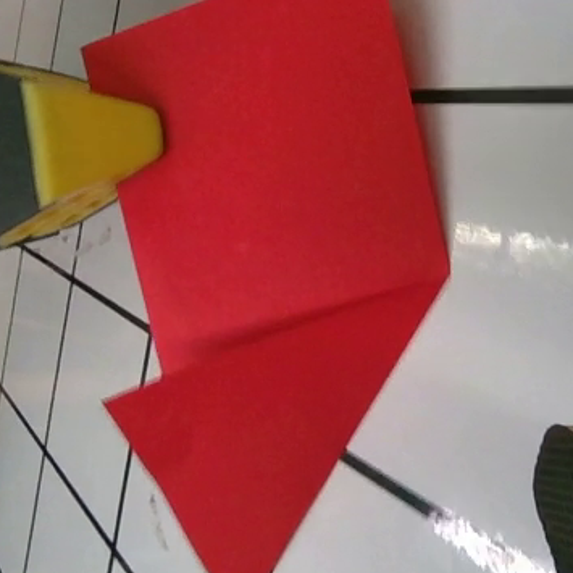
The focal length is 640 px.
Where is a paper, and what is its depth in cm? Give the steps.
Pixel: (284, 221)
Edge pixels: (203, 2), (316, 496)
Size in the image = sqrt((316 - 203)^2 + (496 - 2)^2) = 507 px
True size: about 14.3 cm
Distance = focal length * true size / size in the image = 640 * 14.3 / 507 = 18.1 cm
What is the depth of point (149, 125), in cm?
18.7
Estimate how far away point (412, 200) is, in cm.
16.2
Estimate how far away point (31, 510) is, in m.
0.370
